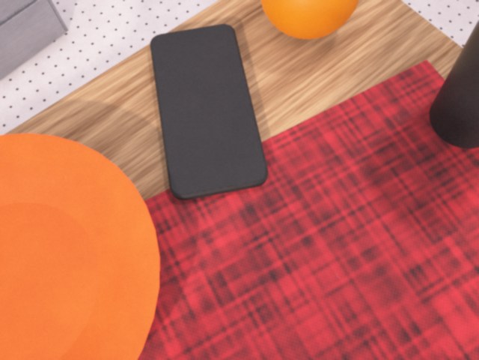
Input: What depth does the camera see the phone at pixel x=206, y=113 at?
1) 11.9in
2) 25.1in
Output: 1
Input: Check whether the distance from the camera to pixel x=339, y=219 is below 7in.
1) Yes
2) No
Output: 2
Input: what is distance of pixel x=144, y=211 to the camera
1) 10.2in
2) 15.2in
3) 6.8in
Output: 1
Input: Pixel x=12, y=296 is how far from the camera?
1) 10.2in
2) 16.7in
Output: 1
Input: What is the distance between the camera and pixel x=381, y=52?
1) 2.9in
2) 13.1in
3) 4.7in
4) 7.9in
Output: 2
